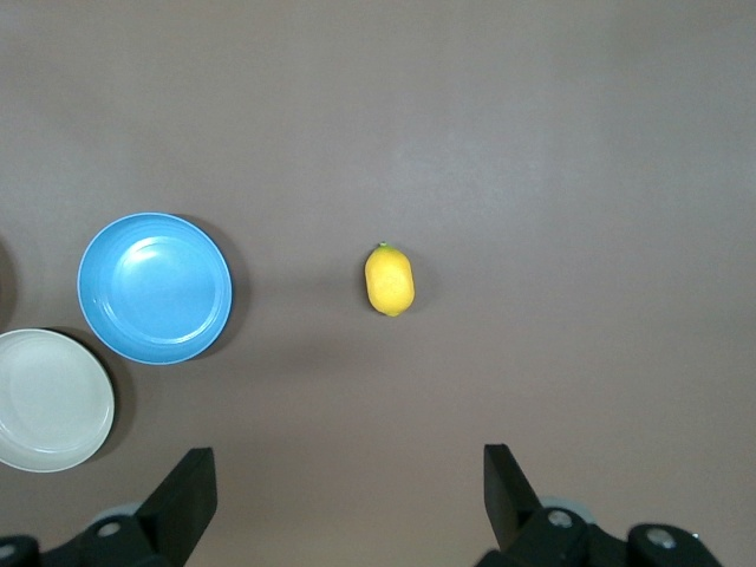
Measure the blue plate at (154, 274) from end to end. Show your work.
Actual size ≈ 19.6 cm
Edges: (78, 288), (230, 288)
Size in pixels = 230 − 78 = 152 px
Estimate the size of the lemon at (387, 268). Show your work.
Actual size ≈ 9.3 cm
Edges: (384, 242), (394, 316)
Size in pixels = √((394 − 384)² + (316 − 242)²) = 75 px
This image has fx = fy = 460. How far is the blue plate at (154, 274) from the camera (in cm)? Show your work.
Distance from the camera = focal length × actual size / size in pixels = 460 × 19.6 / 152 = 59.3 cm
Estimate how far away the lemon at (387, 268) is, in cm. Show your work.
Distance from the camera = focal length × actual size / size in pixels = 460 × 9.3 / 75 = 57.0 cm
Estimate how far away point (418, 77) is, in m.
0.578
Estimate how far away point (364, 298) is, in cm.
61.3
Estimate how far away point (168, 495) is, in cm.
11.8
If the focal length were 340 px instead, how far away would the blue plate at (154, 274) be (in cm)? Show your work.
Distance from the camera = focal length × actual size / size in pixels = 340 × 19.6 / 152 = 43.8 cm
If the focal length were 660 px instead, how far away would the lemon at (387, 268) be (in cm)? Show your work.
Distance from the camera = focal length × actual size / size in pixels = 660 × 9.3 / 75 = 81.8 cm
